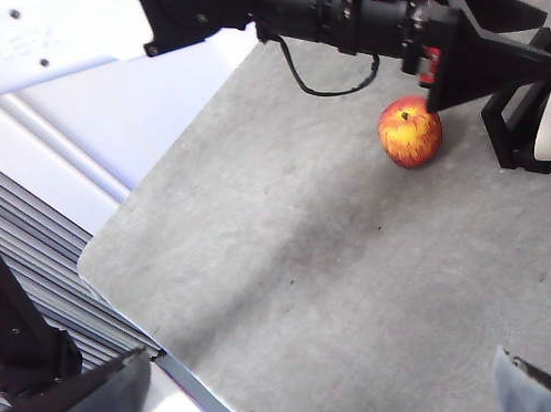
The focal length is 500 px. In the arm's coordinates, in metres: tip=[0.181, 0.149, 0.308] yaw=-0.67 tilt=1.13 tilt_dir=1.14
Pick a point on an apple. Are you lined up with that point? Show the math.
Apple: at (410, 133)
Going straight down, the gripper lands: below the image
Offset right in the image ≈ -0.016 m
Offset up in the image ≈ 0.391 m
Image right, in the arm's axes = (cos(yaw), sin(yaw)) = (cos(-0.67), sin(-0.67)) = (0.784, -0.621)
Image up, in the arm's axes = (-sin(yaw), cos(yaw)) = (0.621, 0.784)
Move = offset right · image right + offset up · image up = -0.016 · (0.784, -0.621) + 0.391 · (0.621, 0.784) = (0.230, 0.316) m
Target = tip + move = (0.181, 0.149) + (0.230, 0.316) = (0.411, 0.465) m
Distance to move = √(0.230² + 0.316²) = 0.391 m
Lined up (within 0.02 m)? 0.391 ≥ 0.02, so no
